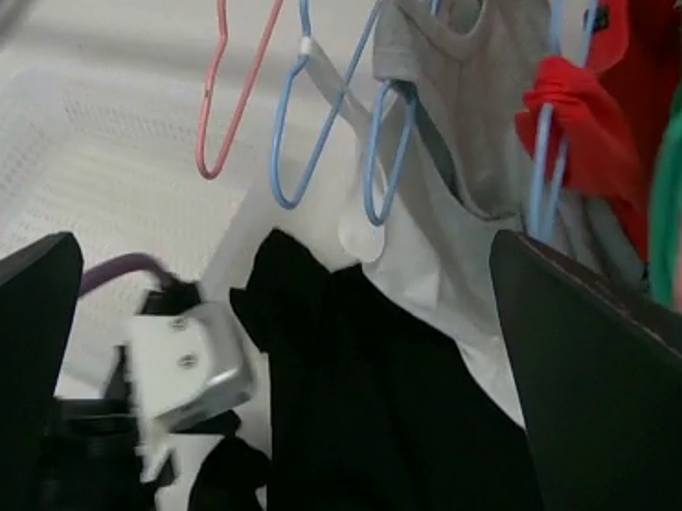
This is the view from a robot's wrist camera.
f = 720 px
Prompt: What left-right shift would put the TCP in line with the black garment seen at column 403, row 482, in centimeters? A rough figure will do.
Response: right 8 centimetres

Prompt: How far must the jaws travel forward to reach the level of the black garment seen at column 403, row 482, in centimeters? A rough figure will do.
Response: 7 centimetres

